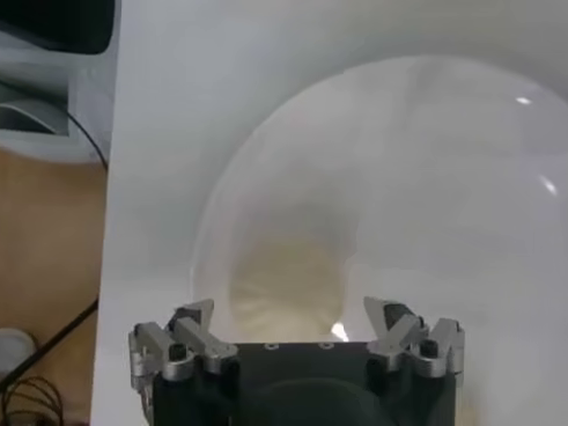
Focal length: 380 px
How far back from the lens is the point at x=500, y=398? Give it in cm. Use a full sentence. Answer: Relative to the camera, the point at x=500, y=398 sits at a depth of 28.4 cm.
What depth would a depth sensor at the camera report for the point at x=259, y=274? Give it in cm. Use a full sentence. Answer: The distance between the lens and the point at x=259, y=274 is 27.5 cm.
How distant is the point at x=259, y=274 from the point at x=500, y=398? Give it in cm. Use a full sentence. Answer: The distance from the point at x=500, y=398 to the point at x=259, y=274 is 20.2 cm.
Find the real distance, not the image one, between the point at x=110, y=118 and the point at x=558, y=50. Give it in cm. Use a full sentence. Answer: The vector from the point at x=110, y=118 to the point at x=558, y=50 has a length of 74.4 cm.
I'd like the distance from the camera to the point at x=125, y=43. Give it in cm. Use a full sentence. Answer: In camera coordinates, the point at x=125, y=43 has a depth of 27.6 cm.
